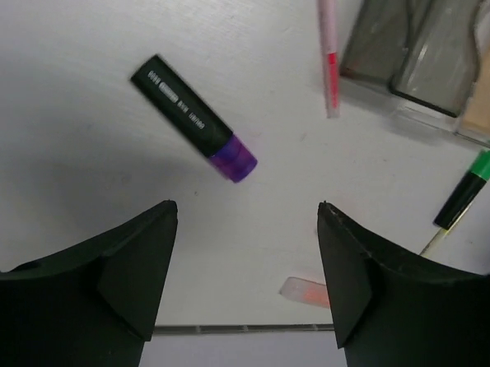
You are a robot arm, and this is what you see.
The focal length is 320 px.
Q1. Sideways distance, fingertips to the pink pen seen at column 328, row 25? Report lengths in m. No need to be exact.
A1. right 0.06 m

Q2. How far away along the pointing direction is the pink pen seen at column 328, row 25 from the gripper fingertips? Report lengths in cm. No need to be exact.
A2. about 15 cm

